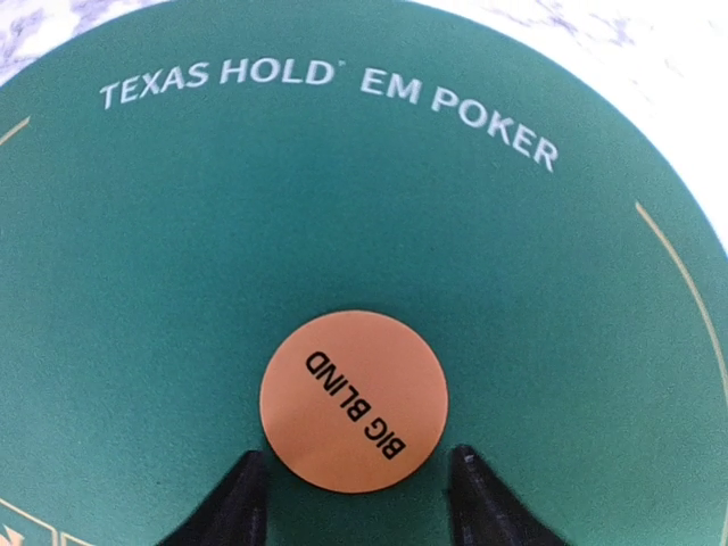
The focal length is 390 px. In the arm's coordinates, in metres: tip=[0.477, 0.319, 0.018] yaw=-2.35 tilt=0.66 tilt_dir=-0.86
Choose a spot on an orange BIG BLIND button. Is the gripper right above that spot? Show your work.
Orange BIG BLIND button: at (355, 387)
Going straight down, the gripper lands at: (359, 467)
Error right in the image ≈ -0.001 m
Error up in the image ≈ 0.022 m
Image right, in the arm's axes = (cos(yaw), sin(yaw)) = (cos(-2.35), sin(-2.35)) = (-0.703, -0.711)
Image up, in the arm's axes = (-sin(yaw), cos(yaw)) = (0.711, -0.703)
Move = error right × image right + error up × image up = -0.001 × (-0.703, -0.711) + 0.022 × (0.711, -0.703) = (0.016, -0.015) m
Goal = tip + move = (0.477, 0.319) + (0.016, -0.015) = (0.493, 0.304) m
Length of the move = √(0.016² + (-0.015)²) = 0.022 m
Lined up (within 0.02 m)? 0.022 ≥ 0.02, so no
